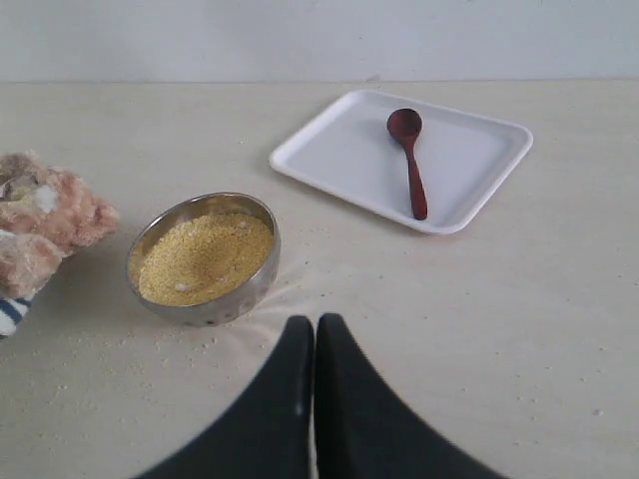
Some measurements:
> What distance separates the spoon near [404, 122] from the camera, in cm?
approximately 60.0 centimeters
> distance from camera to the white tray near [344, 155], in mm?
approximately 598 millimeters
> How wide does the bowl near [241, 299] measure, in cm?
approximately 13.5 centimeters
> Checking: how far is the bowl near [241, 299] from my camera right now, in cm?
approximately 40.0 centimeters
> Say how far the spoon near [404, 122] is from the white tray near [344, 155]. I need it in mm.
approximately 83 millimeters
